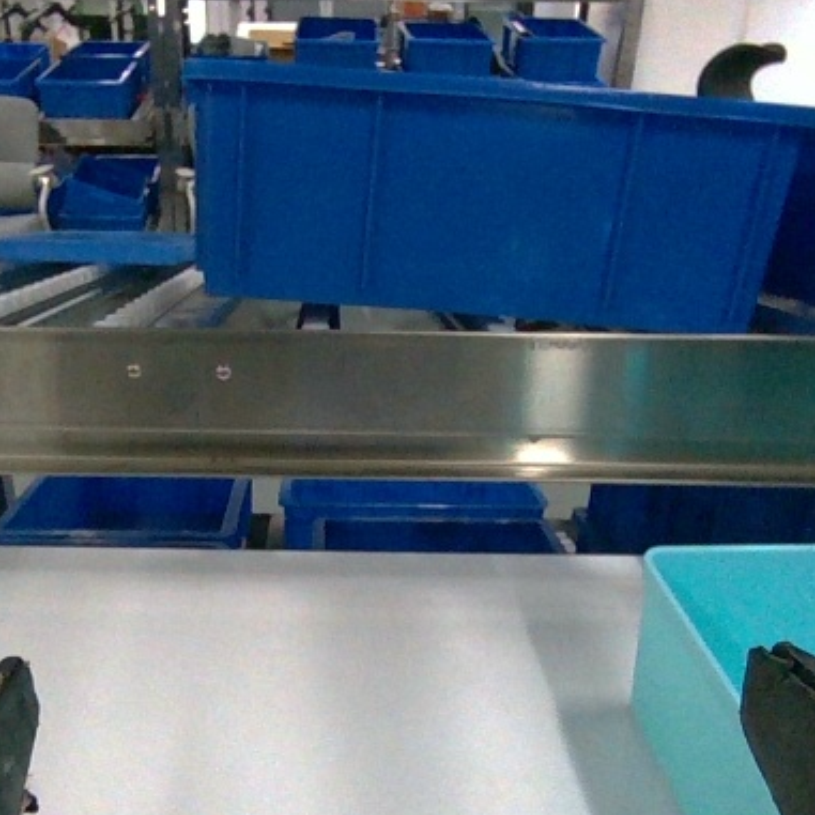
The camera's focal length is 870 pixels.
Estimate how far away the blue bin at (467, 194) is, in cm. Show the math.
True size ≈ 43.1 cm
Endpoints: (199, 173), (777, 220)
Apparent size = √((777 - 199)² + (220 - 173)²) = 580 px
Distance from the camera = focal length × true size / apparent size = 870 × 43.1 / 580 = 64.7 cm
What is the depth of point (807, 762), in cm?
9.0
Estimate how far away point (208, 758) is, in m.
0.461
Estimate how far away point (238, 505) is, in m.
1.318
